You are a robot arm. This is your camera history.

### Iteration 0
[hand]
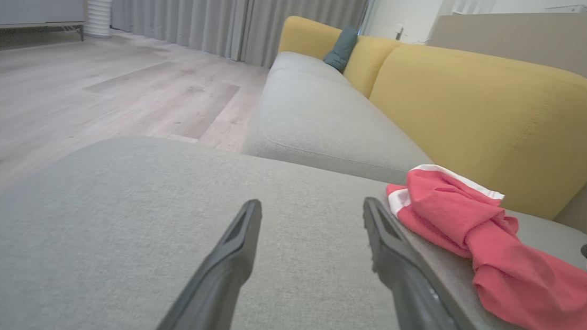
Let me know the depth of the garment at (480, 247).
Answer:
9.8 inches.
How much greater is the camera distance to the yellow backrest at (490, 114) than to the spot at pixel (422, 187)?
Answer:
13.1 inches.
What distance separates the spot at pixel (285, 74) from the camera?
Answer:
52.4 inches.
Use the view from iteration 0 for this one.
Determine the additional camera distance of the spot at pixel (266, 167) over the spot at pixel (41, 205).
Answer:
6.7 inches.

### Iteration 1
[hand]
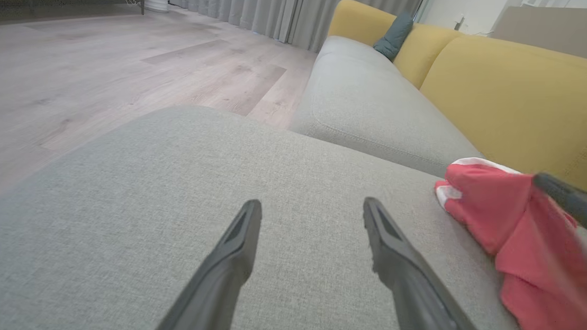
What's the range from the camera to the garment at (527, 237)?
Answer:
8.9 inches.
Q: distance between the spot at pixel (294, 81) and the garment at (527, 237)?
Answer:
78.5 inches.
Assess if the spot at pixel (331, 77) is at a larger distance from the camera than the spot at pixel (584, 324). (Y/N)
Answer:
Y.
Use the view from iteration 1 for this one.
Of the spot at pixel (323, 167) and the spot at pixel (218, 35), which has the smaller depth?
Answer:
The spot at pixel (323, 167).
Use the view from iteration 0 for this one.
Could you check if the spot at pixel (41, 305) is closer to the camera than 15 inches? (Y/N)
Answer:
Y.
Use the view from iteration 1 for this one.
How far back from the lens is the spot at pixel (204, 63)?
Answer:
72.7 inches.
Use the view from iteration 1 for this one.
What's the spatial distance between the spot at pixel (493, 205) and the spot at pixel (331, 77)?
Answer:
30.7 inches.
